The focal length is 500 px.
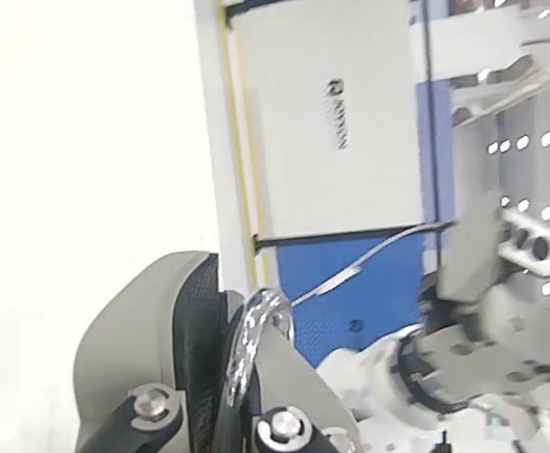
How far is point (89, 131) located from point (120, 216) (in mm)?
78

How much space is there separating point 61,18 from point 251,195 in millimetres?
2929

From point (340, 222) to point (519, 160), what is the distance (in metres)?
4.917

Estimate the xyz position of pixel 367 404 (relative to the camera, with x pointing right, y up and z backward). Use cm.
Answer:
(7.1, -13.4, -36.7)

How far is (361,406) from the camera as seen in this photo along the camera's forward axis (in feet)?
1.222

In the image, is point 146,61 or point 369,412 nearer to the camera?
point 369,412

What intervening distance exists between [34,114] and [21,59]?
36 mm

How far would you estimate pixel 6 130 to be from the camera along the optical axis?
0.316 m

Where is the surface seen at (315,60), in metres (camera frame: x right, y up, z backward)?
(0.231, 0.959, -3.096)

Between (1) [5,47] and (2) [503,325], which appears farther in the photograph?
(1) [5,47]

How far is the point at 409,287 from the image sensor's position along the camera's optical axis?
3123mm

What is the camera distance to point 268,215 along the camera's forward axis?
331.1 cm

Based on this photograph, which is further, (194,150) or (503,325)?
(194,150)

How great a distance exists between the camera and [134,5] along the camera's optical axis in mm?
507

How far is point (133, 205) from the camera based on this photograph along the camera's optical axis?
0.471 m

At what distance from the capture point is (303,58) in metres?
3.112

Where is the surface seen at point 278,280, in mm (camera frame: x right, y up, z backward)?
(21, -359, -3350)

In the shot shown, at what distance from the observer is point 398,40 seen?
9.743ft

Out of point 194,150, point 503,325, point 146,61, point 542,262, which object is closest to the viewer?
point 503,325

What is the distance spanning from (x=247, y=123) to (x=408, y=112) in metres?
0.958

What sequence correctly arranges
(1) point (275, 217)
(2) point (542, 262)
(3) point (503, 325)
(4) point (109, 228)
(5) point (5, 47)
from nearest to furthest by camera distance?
(3) point (503, 325), (5) point (5, 47), (2) point (542, 262), (4) point (109, 228), (1) point (275, 217)

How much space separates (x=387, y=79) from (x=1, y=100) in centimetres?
291.5

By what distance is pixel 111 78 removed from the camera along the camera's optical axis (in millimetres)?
451
